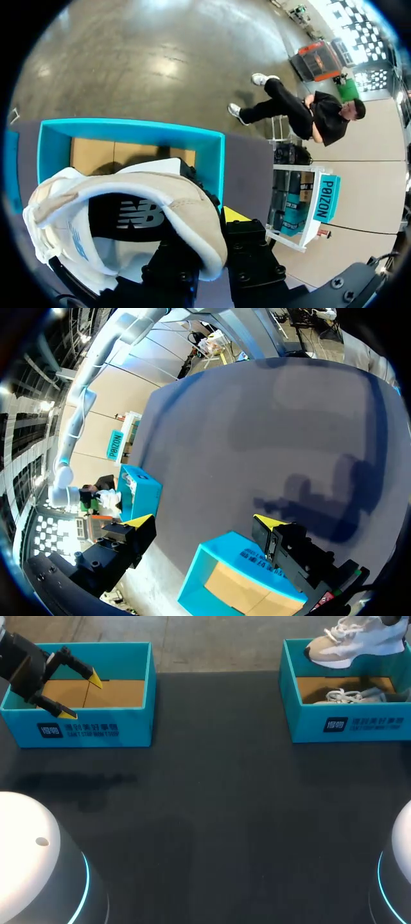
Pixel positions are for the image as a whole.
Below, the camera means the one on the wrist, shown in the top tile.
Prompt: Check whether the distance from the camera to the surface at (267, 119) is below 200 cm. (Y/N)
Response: Y.

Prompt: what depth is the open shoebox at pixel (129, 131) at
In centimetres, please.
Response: About 19.0 cm.

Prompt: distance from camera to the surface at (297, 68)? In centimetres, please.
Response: About 213.7 cm.

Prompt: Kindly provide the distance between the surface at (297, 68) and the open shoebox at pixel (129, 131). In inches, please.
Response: About 135.7 in.

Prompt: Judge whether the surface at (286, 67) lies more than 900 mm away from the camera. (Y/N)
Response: Y.

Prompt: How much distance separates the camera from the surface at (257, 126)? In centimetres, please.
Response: About 151.1 cm.

